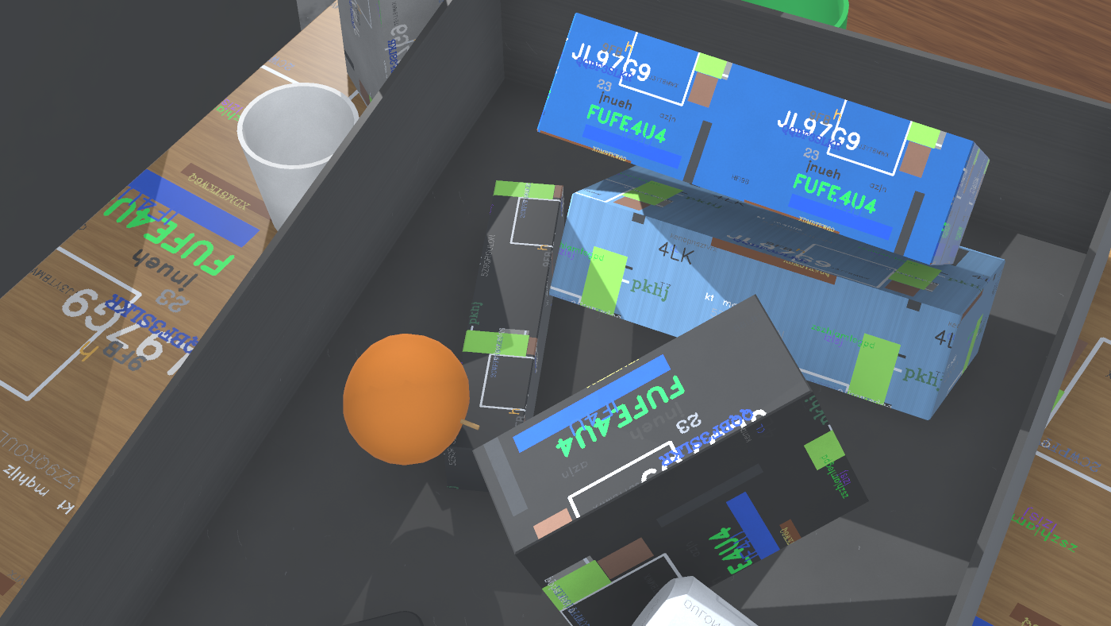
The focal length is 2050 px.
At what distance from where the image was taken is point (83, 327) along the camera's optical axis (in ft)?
3.955

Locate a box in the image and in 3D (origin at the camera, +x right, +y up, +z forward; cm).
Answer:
[797, 274], at (12.3, 2.0, 104.5)

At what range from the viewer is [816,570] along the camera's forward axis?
3.558 ft

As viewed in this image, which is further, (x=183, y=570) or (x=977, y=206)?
(x=977, y=206)

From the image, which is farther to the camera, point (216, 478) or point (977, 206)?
point (977, 206)

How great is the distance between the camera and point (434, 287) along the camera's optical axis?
1217mm

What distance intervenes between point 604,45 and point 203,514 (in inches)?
13.21

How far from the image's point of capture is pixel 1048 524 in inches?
43.47

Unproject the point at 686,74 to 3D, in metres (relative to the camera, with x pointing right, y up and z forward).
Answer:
(0.063, 0.115, 0.987)

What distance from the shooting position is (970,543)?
109.4 cm

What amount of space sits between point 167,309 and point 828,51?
1.364 ft

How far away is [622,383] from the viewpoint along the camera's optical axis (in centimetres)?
97.6

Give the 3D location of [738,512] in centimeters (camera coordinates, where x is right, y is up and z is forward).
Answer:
(8.7, -9.4, 97.6)

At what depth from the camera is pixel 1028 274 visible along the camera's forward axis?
3.984 feet

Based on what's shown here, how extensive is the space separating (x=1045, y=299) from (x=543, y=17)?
349mm

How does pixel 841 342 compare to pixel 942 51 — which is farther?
pixel 942 51

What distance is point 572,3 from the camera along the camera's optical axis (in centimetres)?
125.4

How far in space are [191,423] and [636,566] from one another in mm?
246
